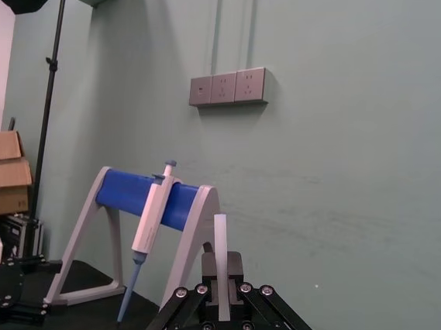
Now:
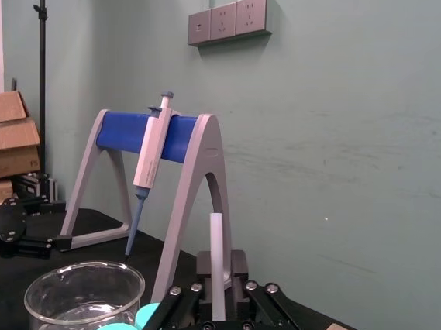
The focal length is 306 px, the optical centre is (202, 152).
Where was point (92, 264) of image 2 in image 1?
out of view
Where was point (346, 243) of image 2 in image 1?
[336, 313]
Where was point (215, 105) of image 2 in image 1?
[212, 164]
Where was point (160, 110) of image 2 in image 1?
[163, 178]
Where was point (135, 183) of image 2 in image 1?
[133, 247]
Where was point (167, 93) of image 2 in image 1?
[170, 162]
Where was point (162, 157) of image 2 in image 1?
[162, 223]
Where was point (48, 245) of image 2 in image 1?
[43, 312]
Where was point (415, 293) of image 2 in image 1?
out of view
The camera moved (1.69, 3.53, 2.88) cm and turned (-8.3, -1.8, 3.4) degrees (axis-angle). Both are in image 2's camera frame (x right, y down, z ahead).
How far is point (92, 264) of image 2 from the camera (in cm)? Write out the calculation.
Match in image 1: out of view, so can't triangulate
Depth by eye ≈ 29.3 cm
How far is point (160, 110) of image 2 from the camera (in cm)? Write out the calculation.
Match in image 1: (163, 178)
Lens distortion: small
Corrected for the turn = (163, 178) rotated by (8.3, 1.8, -3.4) degrees = (173, 136)
Disparity in y = 136 − 110 = 26 px
Pixels from centre = 136 − 152 = -16 px
Depth = (focal length × move down − pixels from centre × move ahead) / disparity = (306 × 3.53 − (-16) × 2.88) / 26 = (1080.18 − (-46.08)) / 26 = 1126.26 / 26 = 43.3 cm
